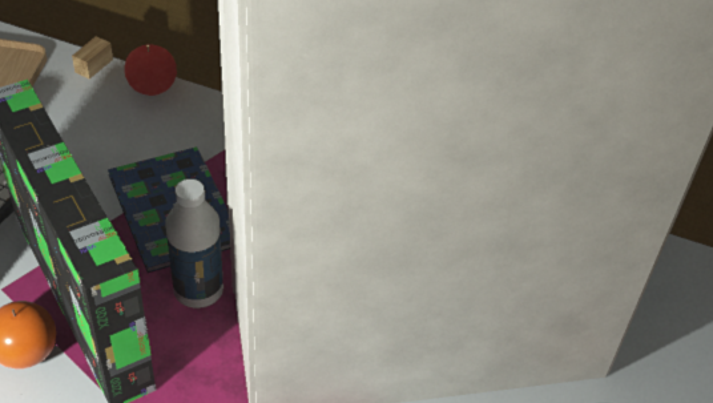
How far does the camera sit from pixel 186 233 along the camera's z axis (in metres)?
1.113

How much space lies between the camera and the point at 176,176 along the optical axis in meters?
1.333

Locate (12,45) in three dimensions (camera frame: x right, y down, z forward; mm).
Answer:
(-504, -228, 1500)

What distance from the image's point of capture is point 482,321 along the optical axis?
1.042 m

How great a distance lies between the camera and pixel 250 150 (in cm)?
80.9

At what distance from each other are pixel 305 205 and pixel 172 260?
340 millimetres

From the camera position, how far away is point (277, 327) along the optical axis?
0.988 metres

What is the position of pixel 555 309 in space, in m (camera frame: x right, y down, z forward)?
(0.205, 0.111, 1.049)

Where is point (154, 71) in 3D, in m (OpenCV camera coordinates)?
(-0.277, -0.179, 1.408)

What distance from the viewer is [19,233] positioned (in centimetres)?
126.6

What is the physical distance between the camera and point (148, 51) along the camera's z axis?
4.641ft

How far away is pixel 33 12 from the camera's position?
1.785m

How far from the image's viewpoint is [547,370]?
113.6cm
